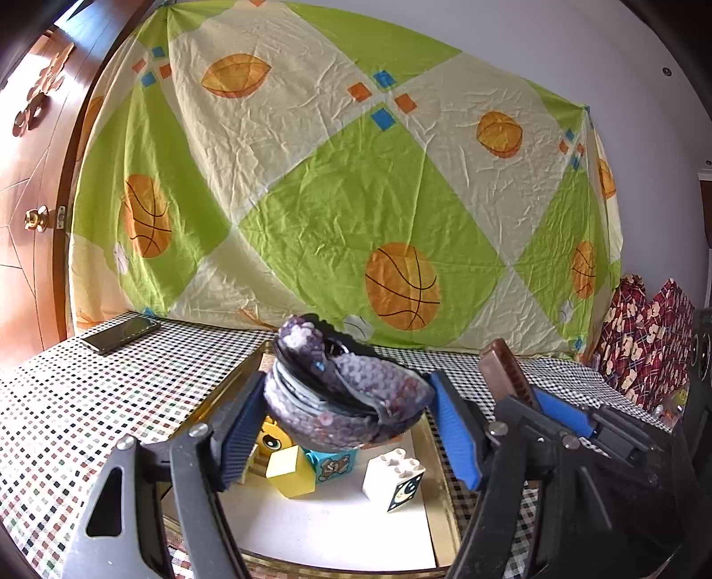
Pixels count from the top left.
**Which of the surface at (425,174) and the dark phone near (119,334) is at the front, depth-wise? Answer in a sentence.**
The closer one is the dark phone near (119,334).

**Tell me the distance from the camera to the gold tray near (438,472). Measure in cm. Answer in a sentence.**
The depth is 16.5cm.

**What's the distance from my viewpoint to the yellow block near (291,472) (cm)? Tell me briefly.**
Maybe 15.9cm.

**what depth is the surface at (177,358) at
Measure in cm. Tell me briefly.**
34.4cm.

